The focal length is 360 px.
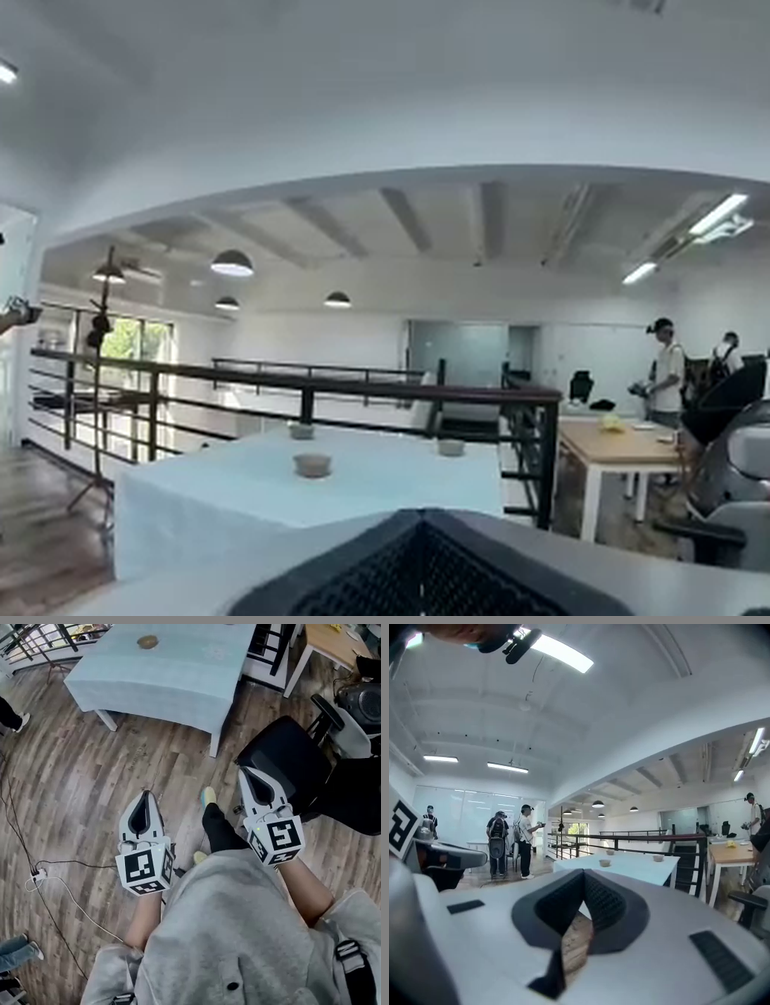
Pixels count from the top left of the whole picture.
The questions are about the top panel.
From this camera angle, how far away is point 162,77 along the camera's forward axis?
9.466ft

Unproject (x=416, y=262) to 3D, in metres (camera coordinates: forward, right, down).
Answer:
(7.214, 0.639, -0.919)

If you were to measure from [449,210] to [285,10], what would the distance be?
3975 mm

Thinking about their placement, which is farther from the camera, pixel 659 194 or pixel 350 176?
pixel 659 194

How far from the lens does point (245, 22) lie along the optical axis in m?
2.562

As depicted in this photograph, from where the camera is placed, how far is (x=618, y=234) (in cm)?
531.1

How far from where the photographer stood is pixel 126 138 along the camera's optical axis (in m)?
2.907

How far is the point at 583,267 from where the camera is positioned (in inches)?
246.26

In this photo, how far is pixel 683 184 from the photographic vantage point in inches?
61.23

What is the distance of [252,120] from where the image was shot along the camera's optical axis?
7.786ft

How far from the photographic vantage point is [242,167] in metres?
2.286

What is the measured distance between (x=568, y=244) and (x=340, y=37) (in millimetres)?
4862

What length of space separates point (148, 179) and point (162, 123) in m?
0.579

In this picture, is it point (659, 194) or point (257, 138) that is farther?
point (659, 194)

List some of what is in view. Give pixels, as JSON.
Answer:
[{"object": "railing", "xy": [247, 386]}]

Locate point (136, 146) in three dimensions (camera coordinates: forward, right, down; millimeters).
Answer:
(2818, -2239, -1473)

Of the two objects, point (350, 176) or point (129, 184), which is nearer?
point (350, 176)

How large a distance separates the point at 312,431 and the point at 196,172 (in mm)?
2100
